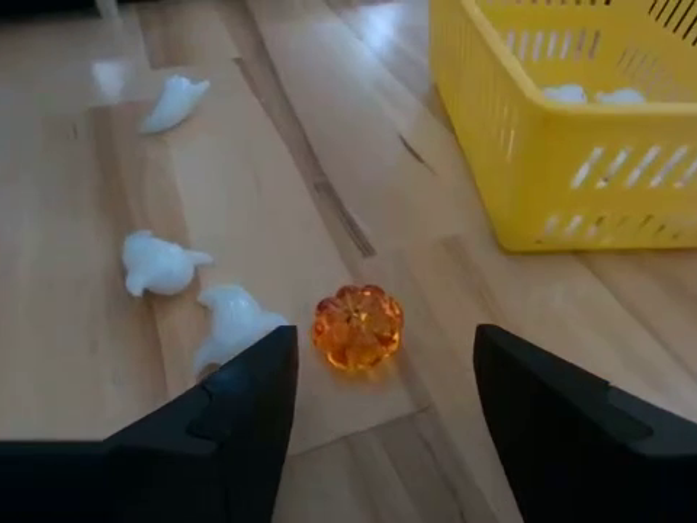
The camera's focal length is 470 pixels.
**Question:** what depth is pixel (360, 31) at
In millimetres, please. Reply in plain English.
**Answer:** It's 272 mm away.

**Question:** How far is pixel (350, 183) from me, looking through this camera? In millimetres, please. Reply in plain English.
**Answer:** Roughly 173 mm.

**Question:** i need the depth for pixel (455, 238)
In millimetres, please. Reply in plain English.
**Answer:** Its depth is about 155 mm.

